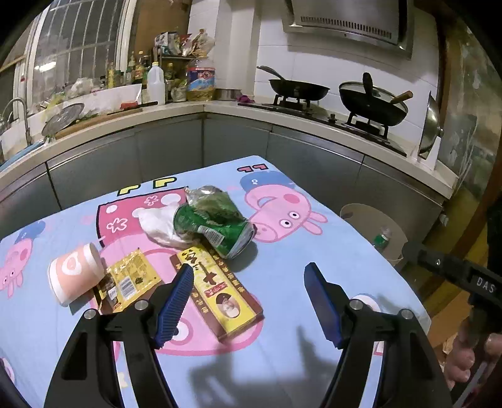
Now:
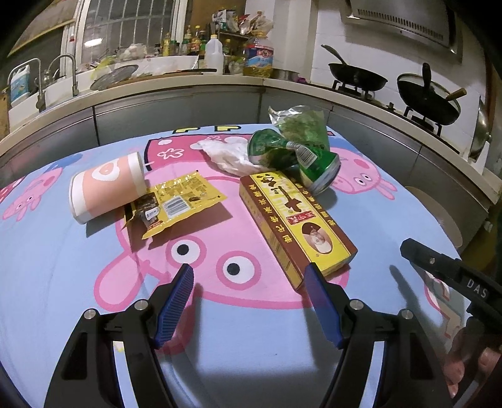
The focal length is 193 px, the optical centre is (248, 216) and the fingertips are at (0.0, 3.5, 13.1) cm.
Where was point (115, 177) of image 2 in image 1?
[79, 271]
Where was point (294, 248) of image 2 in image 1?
[209, 317]
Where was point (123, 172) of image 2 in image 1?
[84, 266]
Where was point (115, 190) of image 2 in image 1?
[82, 281]
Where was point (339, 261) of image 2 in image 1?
[245, 321]
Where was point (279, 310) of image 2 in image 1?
[210, 356]
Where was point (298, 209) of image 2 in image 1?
[213, 282]
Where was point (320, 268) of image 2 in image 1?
[228, 330]
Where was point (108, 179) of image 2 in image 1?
[75, 273]
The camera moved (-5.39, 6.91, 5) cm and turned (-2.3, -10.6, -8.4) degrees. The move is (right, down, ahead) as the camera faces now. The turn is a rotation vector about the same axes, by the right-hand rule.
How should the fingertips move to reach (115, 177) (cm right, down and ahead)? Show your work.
Match in image 1: (79, 271)
Lens distortion: too large to triangulate
Depth ≈ 15.2 cm
Right of the camera ≈ -12.9 cm
Down from the camera ≈ -3.8 cm
From the fingertips = (right, down, depth) − fingertips = (-12.9, -3.8, 15.2) − (0.0, 3.5, 13.1) = (-12.9, -7.3, 2.1) cm
Between the fingers? no
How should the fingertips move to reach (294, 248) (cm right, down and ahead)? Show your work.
Match in image 1: (209, 317)
Lens distortion: too large to triangulate
Depth ≈ 13.6 cm
Right of the camera = (x − centre x) × depth / focal length = (294 − 248) × 13.6 / 193 = 3.2 cm
Down from the camera = (y − centre y) × depth / focal length = (248 − 216) × 13.6 / 193 = 2.3 cm
From the fingertips = (right, down, depth) − fingertips = (3.2, 2.3, 13.6) − (0.0, 3.5, 13.1) = (3.2, -1.2, 0.5) cm
Between the fingers? maybe
